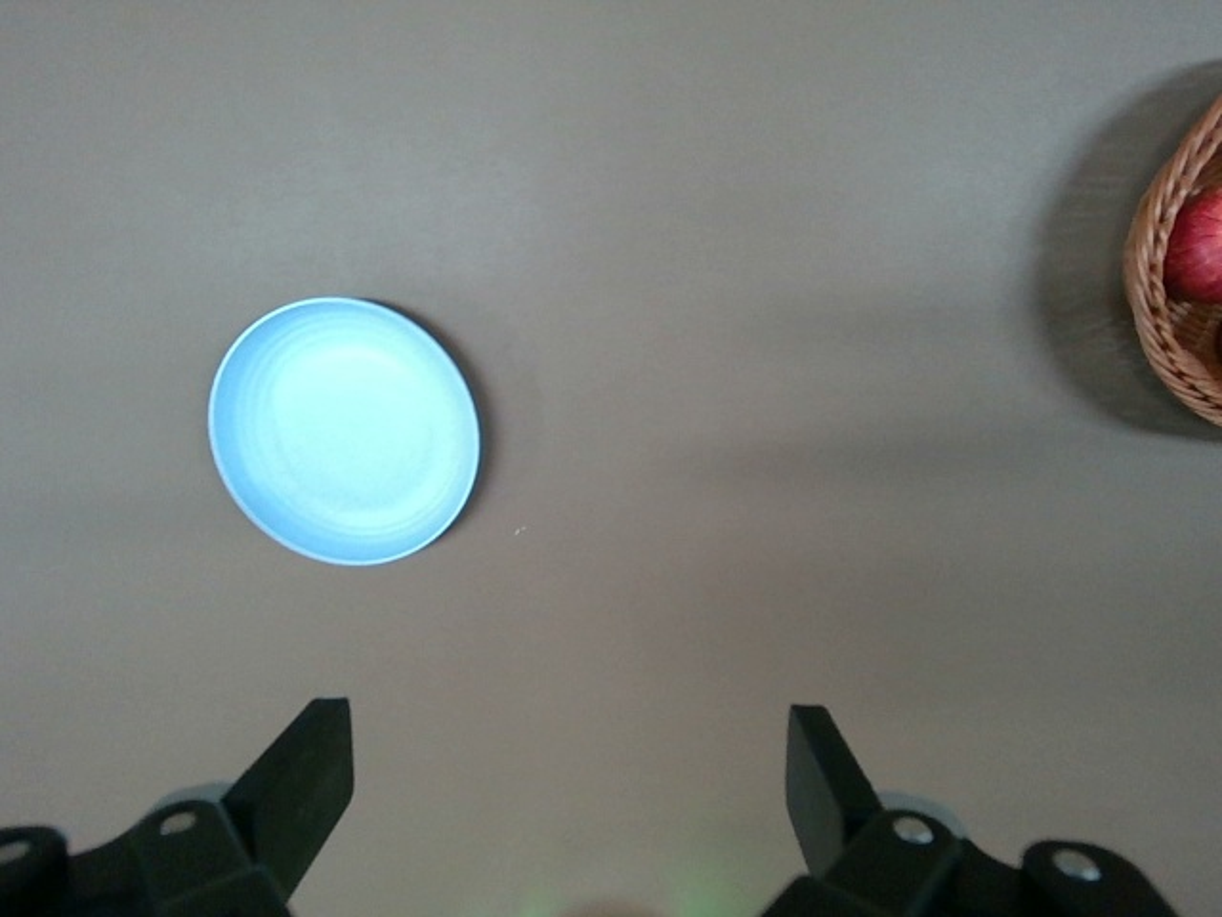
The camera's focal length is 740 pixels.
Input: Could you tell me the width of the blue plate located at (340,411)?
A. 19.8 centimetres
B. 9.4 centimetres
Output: A.
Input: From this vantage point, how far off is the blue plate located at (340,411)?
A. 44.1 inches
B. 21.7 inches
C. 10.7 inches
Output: B.
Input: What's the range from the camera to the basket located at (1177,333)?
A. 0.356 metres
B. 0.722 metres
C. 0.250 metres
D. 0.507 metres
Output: D.
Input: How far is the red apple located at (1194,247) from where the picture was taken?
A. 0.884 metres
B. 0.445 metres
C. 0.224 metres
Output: B.
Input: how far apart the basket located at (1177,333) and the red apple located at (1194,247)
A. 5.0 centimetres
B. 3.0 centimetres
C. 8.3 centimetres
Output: C.
